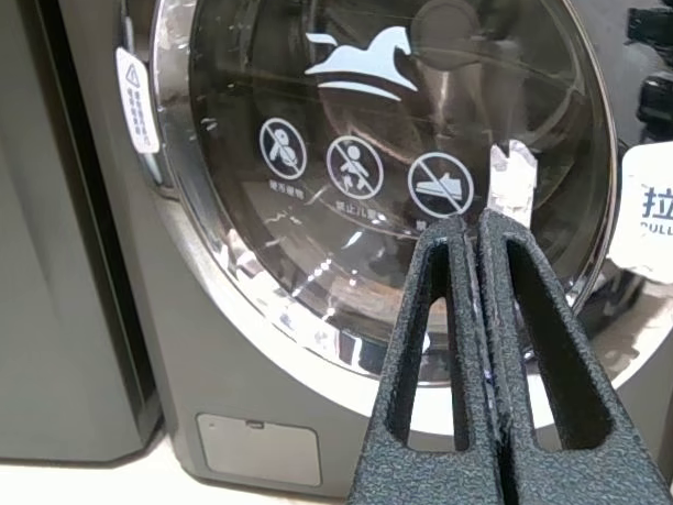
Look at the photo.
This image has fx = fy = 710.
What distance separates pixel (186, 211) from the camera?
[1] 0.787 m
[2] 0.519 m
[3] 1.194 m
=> [1]
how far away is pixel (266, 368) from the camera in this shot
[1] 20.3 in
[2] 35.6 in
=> [2]
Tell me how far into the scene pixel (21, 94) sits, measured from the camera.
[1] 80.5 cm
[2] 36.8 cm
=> [1]
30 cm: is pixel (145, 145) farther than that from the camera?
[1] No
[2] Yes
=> [2]
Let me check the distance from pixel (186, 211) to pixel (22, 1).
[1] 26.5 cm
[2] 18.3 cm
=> [1]
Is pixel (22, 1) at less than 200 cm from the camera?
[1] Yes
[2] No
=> [1]
